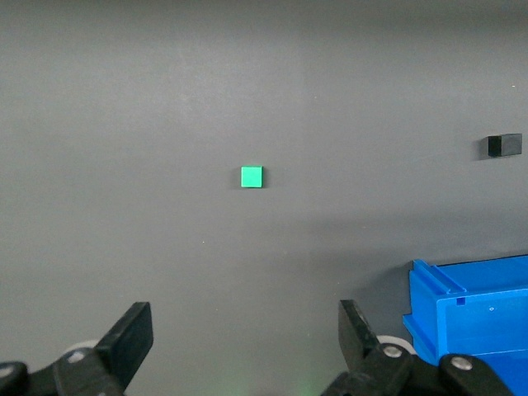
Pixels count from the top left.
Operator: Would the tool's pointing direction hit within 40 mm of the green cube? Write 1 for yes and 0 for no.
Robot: 0
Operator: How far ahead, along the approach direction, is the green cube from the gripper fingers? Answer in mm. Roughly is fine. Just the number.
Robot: 407
